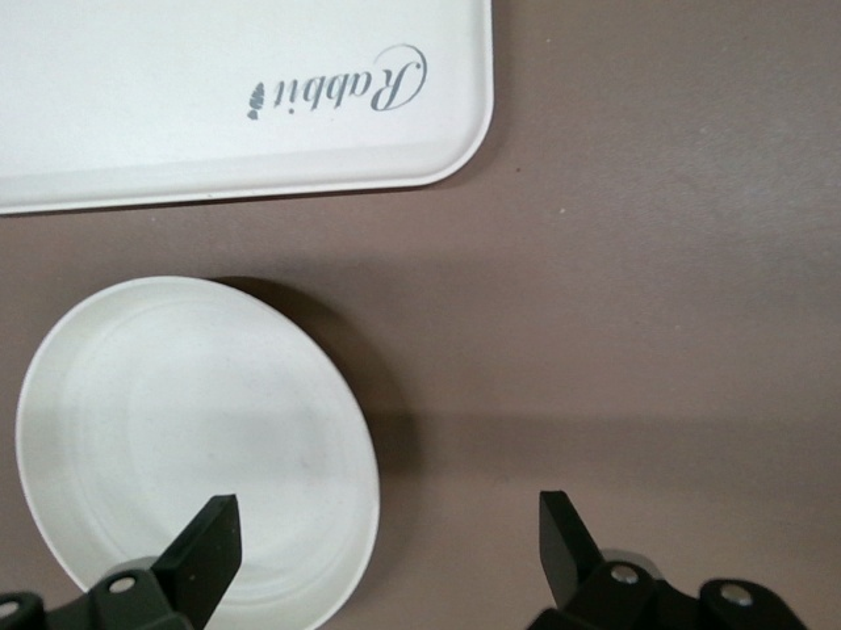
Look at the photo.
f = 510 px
To slide the plate at 197,440 toward the centre of the photo, which side of it should I push, left or right?
1: right 2: left
2
In standard image coordinates, is the x value of the plate at 197,440 less than half the image width?
1: yes 2: no
1
